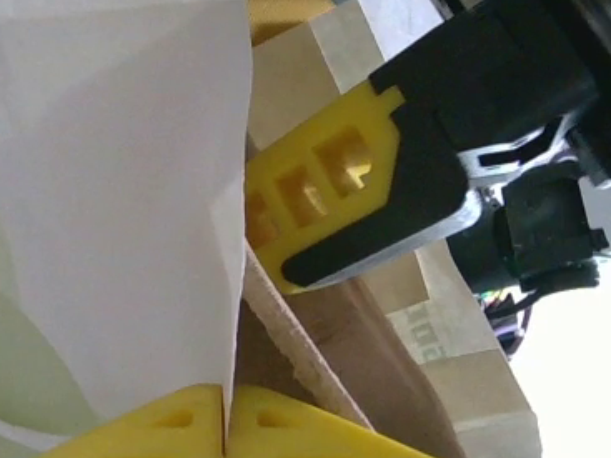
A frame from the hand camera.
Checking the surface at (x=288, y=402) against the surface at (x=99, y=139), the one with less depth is the surface at (x=288, y=402).
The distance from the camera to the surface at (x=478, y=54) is 97 mm.
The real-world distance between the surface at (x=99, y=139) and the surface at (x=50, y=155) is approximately 11 mm.
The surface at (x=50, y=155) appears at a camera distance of 112 mm.
